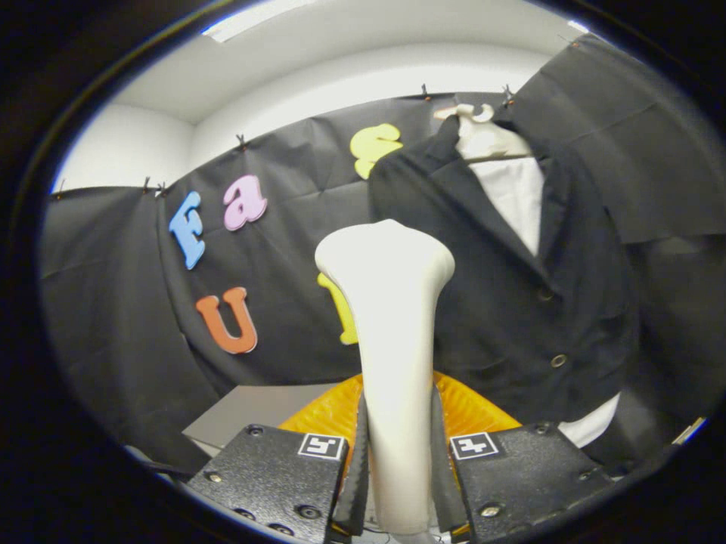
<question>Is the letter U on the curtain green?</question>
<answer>No, the letter U is orange.</answer>
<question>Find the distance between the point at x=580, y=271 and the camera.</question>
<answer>Roughly 24 centimetres.</answer>
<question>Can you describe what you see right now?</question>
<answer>My gripper is holding a white object with a wide, rounded head in front of a dark jacket on a hanger, with colourful letters on black fabric behind it.</answer>
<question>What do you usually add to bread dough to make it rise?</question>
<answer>Yeast</answer>
